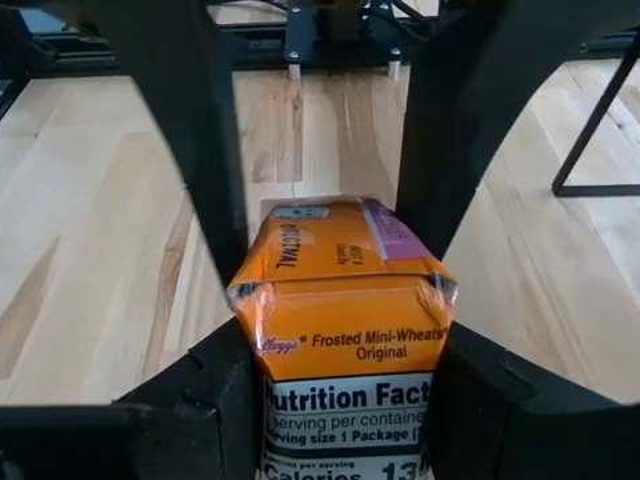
1. Camera-wise, the surface at (196, 104) or the surface at (60, 40), which is closer?
The surface at (196, 104) is the nearer one.
2. Work out which of the surface at (296, 366) and the surface at (394, 219) is closer to the camera.
Looks like the surface at (296, 366).
3. Estimate depth: the box at (343, 332). Measure in mm. No need to be exact.
Roughly 76 mm from the viewpoint.
4. From the camera, how far is the surface at (303, 318)? Measure in mm. No need to be exact.
I'd estimate 75 mm.
5. Tell me the distance from the viewpoint to the surface at (504, 91). Measure in mm. No need to be exact.
Roughly 90 mm.
6. From the surface at (303, 318), how far is the box at (343, 332)? Measure in mm. No need to be exact.
About 7 mm, straight-line.
